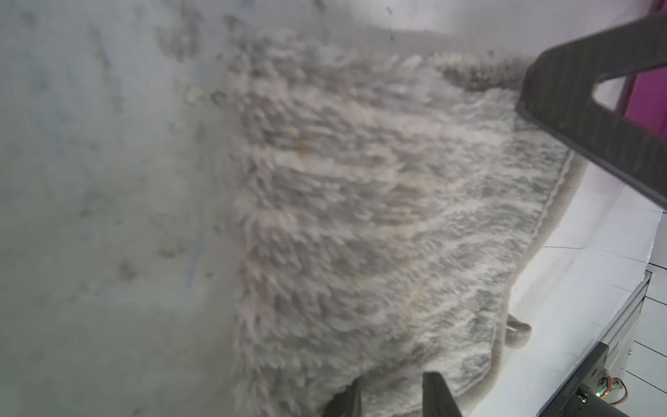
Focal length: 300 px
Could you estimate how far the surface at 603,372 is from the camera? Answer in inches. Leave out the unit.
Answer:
13.1
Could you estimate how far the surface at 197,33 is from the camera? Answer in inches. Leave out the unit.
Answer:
2.5
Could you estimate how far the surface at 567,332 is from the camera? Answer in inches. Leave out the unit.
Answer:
9.7
